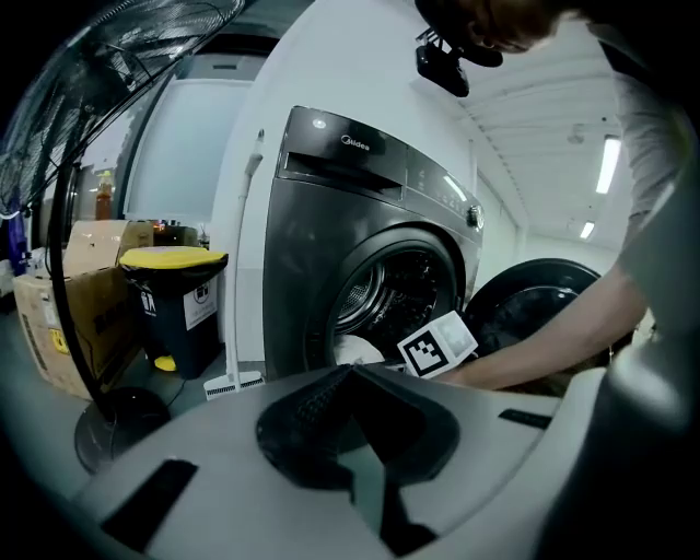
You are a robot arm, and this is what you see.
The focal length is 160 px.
Point [385, 278] vs point [290, 372], which is nearer the lens? Tell me briefly.
Looks like point [290, 372].
Point [406, 174] vs point [258, 168], which is nearer the lens? Tell me briefly.
Looks like point [406, 174].
Between point [290, 372] and point [406, 174], what's the distance? Give it in cm. Answer in a sentence.
They're about 40.4 cm apart.
Depth reading at point [417, 373]? Give it in cm. Tell me briefly.
20.1 cm from the camera.
